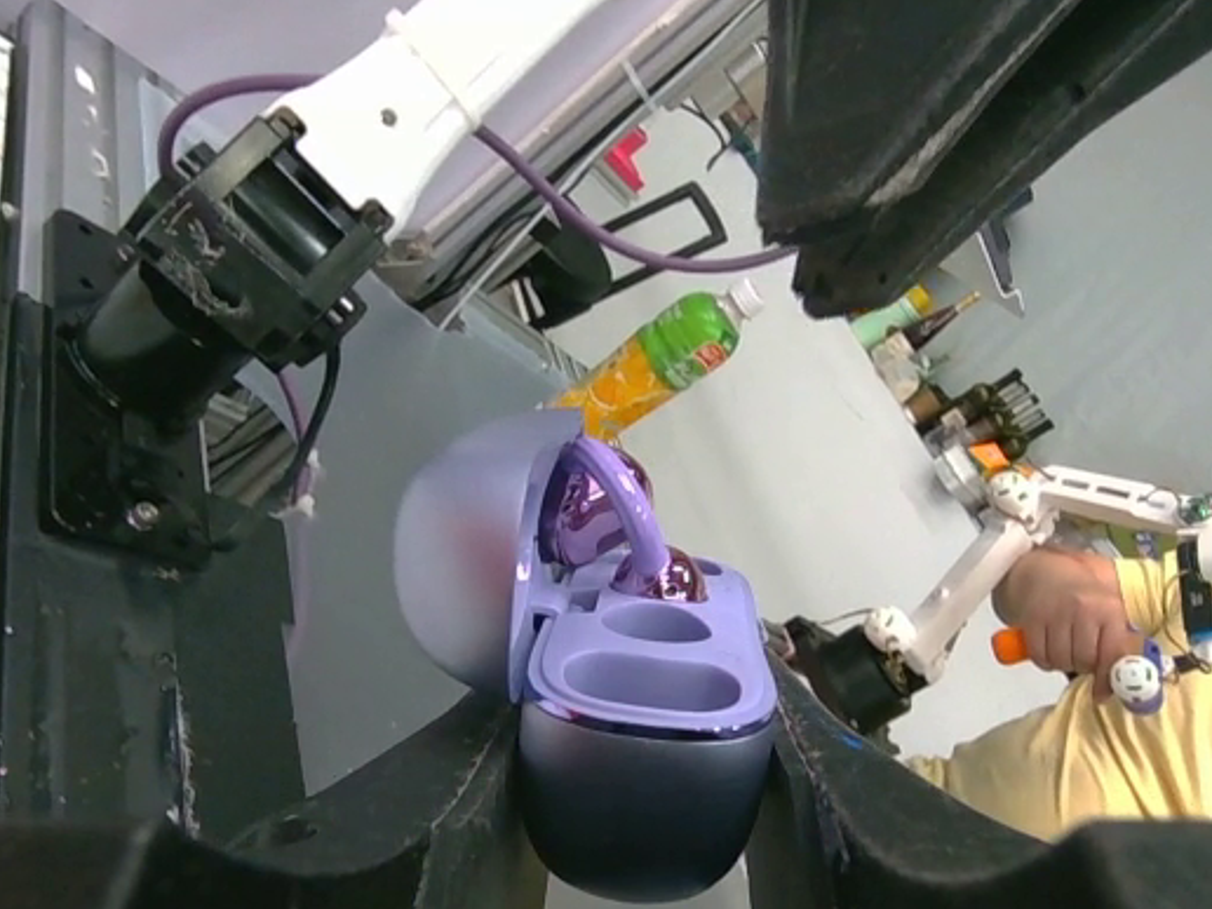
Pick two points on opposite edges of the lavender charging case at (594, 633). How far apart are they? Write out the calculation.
Real size ≈ 6.0 cm
Edges: (480, 431), (727, 868)
Size in pixels = √((727 - 480)² + (868 - 431)²) = 502 px
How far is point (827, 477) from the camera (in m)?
2.410
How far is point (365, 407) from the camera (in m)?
0.601
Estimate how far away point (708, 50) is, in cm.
66.4
